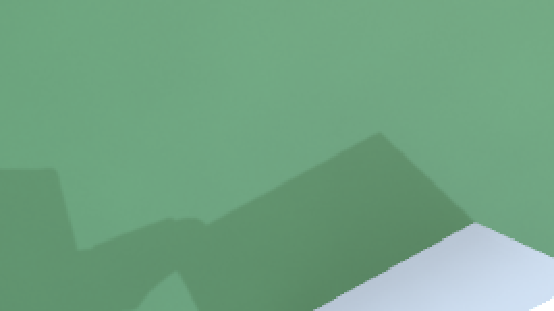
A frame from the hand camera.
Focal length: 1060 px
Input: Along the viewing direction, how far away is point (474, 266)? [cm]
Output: I'd say 18.0 cm.
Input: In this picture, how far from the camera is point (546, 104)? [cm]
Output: I'd say 19.9 cm.
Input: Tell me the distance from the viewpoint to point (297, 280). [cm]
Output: Estimated at 19.3 cm.
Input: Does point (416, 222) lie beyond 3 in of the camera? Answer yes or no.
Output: Yes
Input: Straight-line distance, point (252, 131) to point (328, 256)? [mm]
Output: They're about 27 mm apart.
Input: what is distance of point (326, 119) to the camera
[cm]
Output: Around 19.1 cm.
